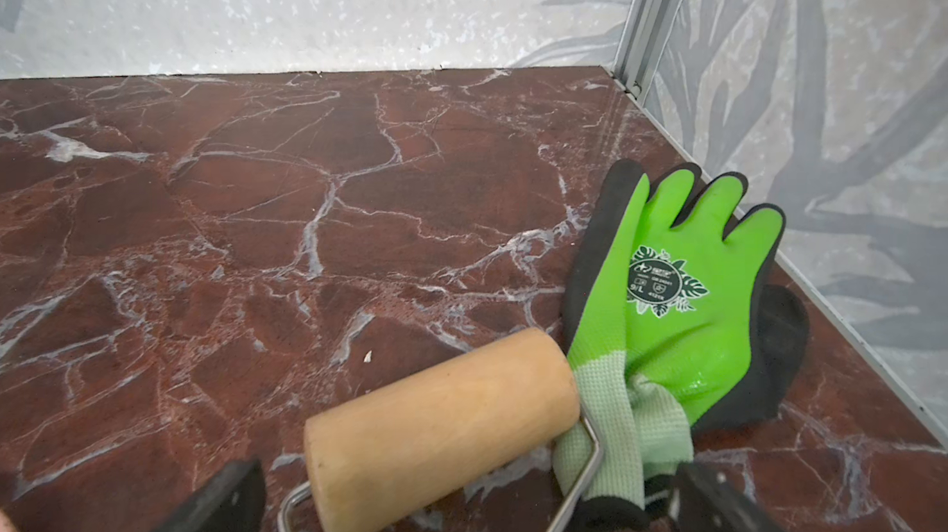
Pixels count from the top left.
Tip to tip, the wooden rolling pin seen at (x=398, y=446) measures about 94 millimetres.
